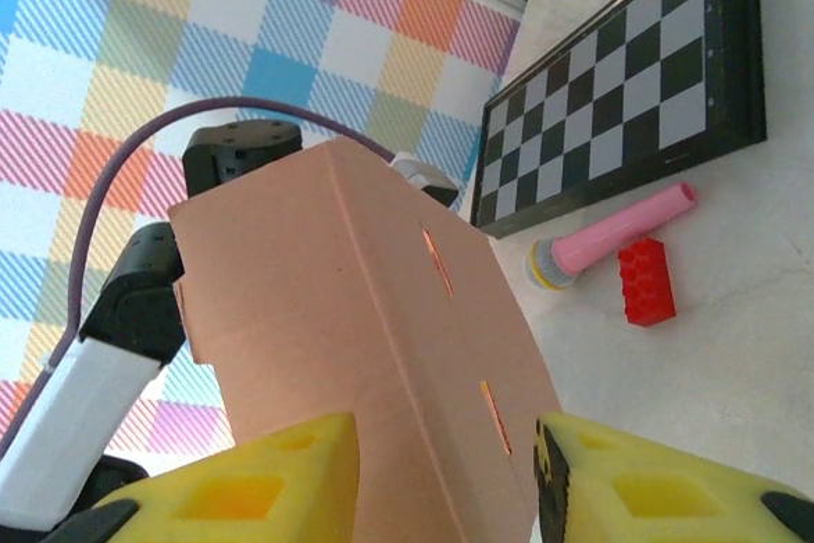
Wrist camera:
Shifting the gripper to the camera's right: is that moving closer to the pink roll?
yes
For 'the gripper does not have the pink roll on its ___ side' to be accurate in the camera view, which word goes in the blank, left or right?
left
